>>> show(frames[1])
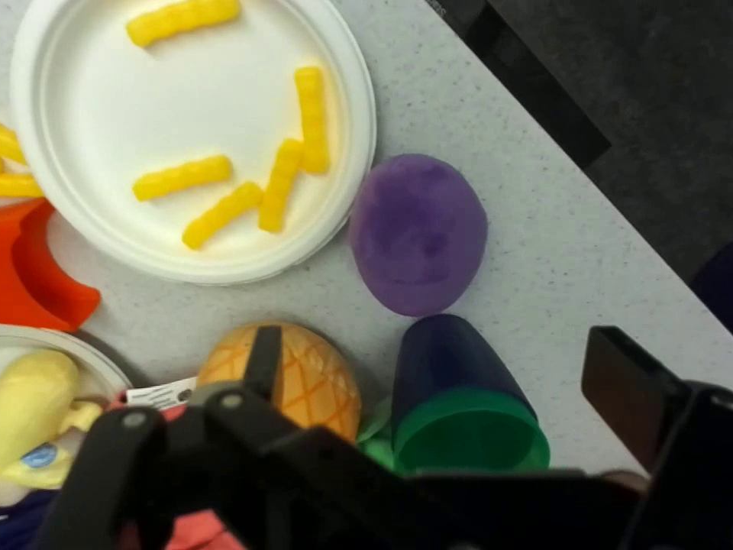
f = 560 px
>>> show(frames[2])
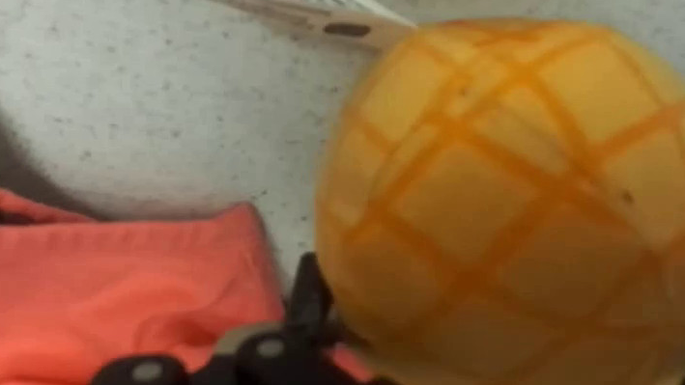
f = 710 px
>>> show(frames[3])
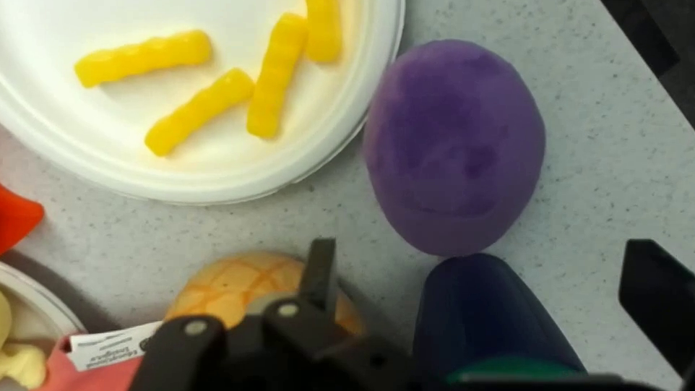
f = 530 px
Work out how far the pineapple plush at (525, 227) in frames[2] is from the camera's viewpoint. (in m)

Close to 0.116 m.

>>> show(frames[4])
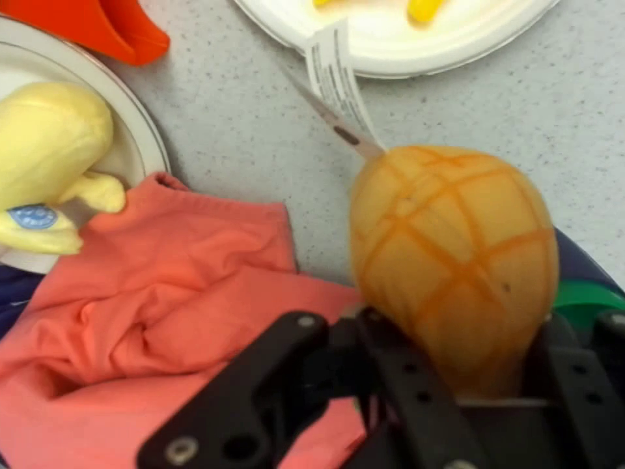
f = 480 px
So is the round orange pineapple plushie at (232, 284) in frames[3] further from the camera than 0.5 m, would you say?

no

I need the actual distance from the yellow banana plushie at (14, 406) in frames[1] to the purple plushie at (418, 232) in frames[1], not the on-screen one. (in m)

They're about 0.250 m apart.

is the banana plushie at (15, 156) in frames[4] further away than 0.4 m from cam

no

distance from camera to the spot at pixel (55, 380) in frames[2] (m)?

Depth: 0.220 m.

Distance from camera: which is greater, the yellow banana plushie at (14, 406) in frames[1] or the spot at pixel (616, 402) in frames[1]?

The yellow banana plushie at (14, 406) in frames[1] is further away.

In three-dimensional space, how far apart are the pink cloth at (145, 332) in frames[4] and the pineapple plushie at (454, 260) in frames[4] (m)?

The distance is about 0.229 m.

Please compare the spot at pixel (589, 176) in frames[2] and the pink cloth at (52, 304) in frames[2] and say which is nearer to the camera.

The spot at pixel (589, 176) in frames[2], by the look of it.

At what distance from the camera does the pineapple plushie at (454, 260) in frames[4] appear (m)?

Maybe 0.116 m.

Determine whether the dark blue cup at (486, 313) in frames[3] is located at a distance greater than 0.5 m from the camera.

no

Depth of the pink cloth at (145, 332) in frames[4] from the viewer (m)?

The camera is 0.293 m from the pink cloth at (145, 332) in frames[4].

